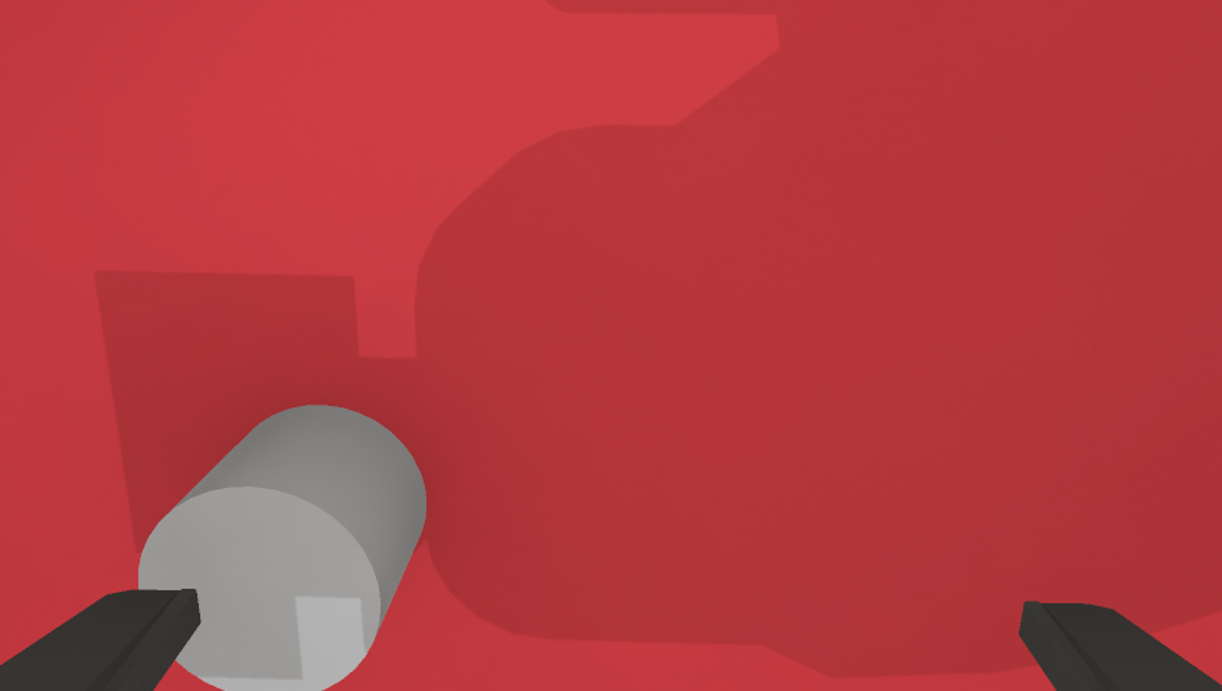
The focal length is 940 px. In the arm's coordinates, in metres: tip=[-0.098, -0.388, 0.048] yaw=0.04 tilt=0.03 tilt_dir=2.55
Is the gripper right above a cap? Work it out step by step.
Cap: at (291, 550)
Where the gripper would land: (615, 486)
Error right in the picture ≈ -0.033 m
Error up in the picture ≈ 0.002 m
Picture right, in the arm's axes = (cos(yaw), sin(yaw)) = (cos(0.04), sin(0.04)) = (0.999, 0.040)
Picture up, in the arm's axes = (-sin(yaw), cos(yaw)) = (-0.040, 0.999)
Move = error right * picture right + error up * picture up = -0.033 * (0.999, 0.040) + 0.002 * (-0.040, 0.999) = (-0.033, 0.001) m
Target = tip + move = (-0.098, -0.388) + (-0.033, 0.001) = (-0.131, -0.387) m
Length of the move = sqrt((-0.033)^2 + 0.001^2) = 0.033 m
Lined up (within 0.02 m)? 0.033 >= 0.02, so no
